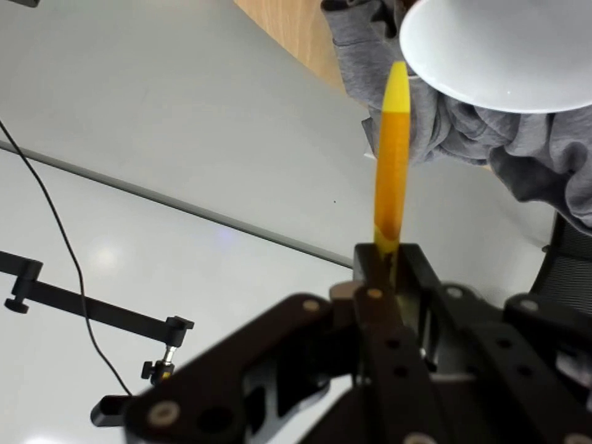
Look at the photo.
Which sits closer to the camera, the spot at column 453, row 139 or the spot at column 14, row 342, in this frame? Tell me briefly.
The closer one is the spot at column 453, row 139.
Depth reading at the spot at column 305, row 289? Tell me briefly.
I'd say 4.7 feet.
Which of these two is further from the camera: the spot at column 400, row 20, the spot at column 16, row 243? Tell me briefly.
The spot at column 16, row 243, I'd say.
The spot at column 584, row 69 is how far from the spot at column 305, row 289? Tell me briefly.
About 4.2 feet, straight-line.
